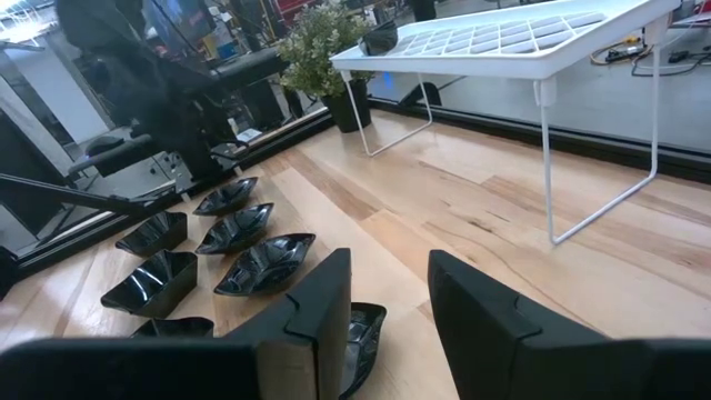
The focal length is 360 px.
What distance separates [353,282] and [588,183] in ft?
0.78

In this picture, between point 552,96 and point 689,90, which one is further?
point 689,90

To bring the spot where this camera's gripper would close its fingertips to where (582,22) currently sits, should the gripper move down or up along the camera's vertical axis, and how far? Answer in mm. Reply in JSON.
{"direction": "up", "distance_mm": 152}

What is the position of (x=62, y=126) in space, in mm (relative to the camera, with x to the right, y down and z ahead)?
(-2924, -746, 3562)

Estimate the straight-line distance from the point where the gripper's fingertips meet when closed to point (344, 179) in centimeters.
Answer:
39.8

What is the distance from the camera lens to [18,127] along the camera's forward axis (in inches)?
117.21

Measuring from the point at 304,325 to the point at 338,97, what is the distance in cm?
60.8

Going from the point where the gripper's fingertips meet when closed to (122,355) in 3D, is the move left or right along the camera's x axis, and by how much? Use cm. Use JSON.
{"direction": "left", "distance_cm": 3.4}

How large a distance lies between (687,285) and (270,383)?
0.949ft

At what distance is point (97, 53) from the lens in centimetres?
43.7

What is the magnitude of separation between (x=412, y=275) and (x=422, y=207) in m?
0.10

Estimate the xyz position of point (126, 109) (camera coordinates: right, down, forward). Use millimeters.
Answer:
(-304, -121, 472)

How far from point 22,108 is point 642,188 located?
14.692 feet

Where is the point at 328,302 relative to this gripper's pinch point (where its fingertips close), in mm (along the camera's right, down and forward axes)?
(-16, 1, -38)

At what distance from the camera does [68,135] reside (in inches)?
141.95

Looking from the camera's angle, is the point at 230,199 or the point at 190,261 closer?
the point at 190,261

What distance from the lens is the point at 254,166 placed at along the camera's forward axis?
69.0 cm

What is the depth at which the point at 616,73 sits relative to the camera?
7.895 ft

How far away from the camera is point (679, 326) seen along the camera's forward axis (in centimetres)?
20.7

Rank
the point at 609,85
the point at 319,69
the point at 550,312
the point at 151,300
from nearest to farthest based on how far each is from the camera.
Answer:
1. the point at 550,312
2. the point at 151,300
3. the point at 319,69
4. the point at 609,85

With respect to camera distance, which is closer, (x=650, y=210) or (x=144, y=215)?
(x=650, y=210)

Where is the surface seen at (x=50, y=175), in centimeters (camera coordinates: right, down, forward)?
(-263.5, -22.4, 308.1)

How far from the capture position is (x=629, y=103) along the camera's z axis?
202.0 cm

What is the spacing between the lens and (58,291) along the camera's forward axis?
50.8cm

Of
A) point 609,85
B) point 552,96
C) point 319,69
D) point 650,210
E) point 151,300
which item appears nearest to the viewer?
point 552,96

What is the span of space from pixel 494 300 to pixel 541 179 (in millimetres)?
333

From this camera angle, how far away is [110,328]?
0.39 metres
